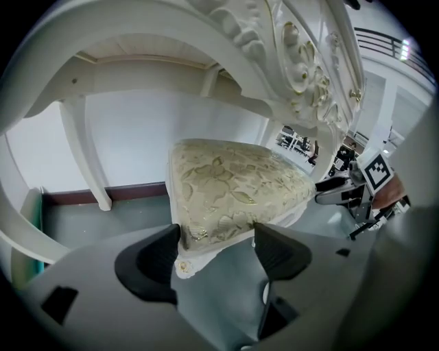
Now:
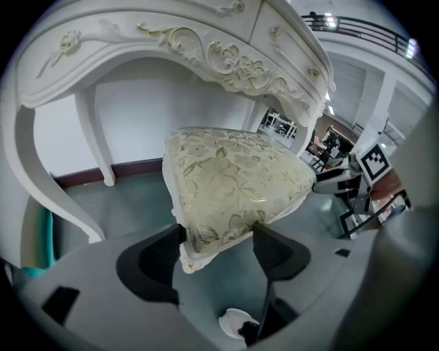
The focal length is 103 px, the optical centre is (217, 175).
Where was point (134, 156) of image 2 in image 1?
[131, 179]
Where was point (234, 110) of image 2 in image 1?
[246, 128]
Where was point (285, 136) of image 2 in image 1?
[288, 148]
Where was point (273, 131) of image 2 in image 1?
[276, 145]
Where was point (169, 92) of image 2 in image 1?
[173, 106]
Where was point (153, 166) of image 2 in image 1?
[154, 190]
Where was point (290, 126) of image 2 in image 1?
[292, 138]
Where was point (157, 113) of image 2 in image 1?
[158, 131]
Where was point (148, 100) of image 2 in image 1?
[148, 115]
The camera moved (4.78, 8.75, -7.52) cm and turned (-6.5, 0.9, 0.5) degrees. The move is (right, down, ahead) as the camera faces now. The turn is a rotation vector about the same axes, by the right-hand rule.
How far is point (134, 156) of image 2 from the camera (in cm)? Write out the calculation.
Same point in image 1: (131, 179)
Lens distortion: too large to triangulate
Depth ~ 51.9 cm
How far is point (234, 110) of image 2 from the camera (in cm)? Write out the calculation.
Same point in image 1: (246, 128)
Lens distortion: too large to triangulate
Depth ~ 61.1 cm
